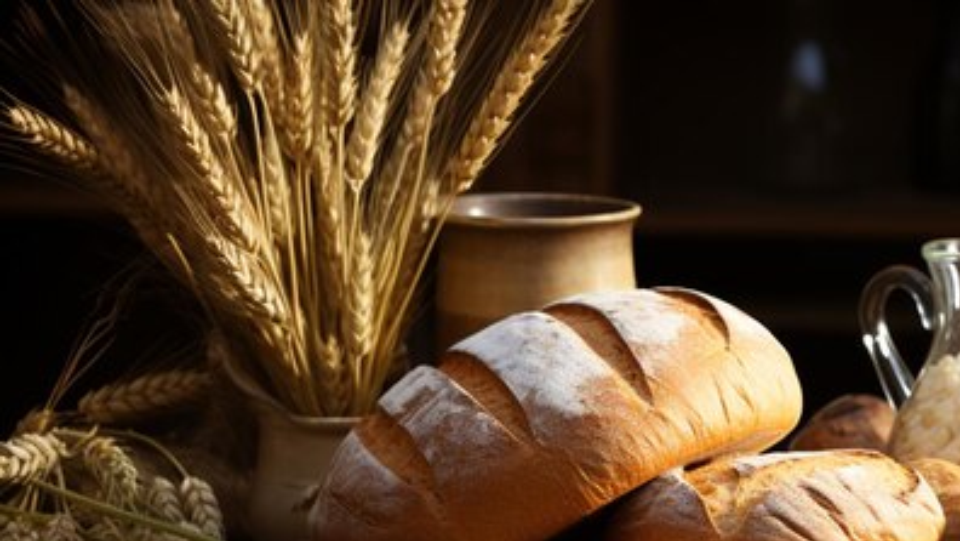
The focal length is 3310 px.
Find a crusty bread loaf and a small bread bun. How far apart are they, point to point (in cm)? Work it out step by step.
Crusty bread loaf: pixel (549, 430), depth ≈ 176.7 cm
Small bread bun: pixel (781, 522), depth ≈ 173.9 cm
Offset in the image plane ≈ 13.3 cm
Depth offset = 176.7 - 173.9 = 2.8 cm
Straight-line distance = sqrt(offset in the image plane^2 + depth offset^2) = sqrt(13.3^2 + 2.8^2) = 13.6 cm
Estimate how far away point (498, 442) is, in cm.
176.6
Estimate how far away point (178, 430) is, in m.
2.06
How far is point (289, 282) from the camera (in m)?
1.95
